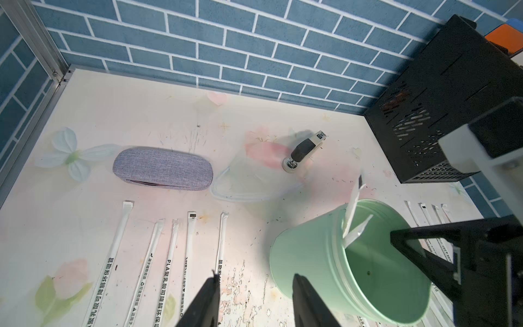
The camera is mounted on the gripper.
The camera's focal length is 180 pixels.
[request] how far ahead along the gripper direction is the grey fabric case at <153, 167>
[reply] 0.222 m
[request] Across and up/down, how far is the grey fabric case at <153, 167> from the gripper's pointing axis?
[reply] 0.173 m to the left, 0.042 m down
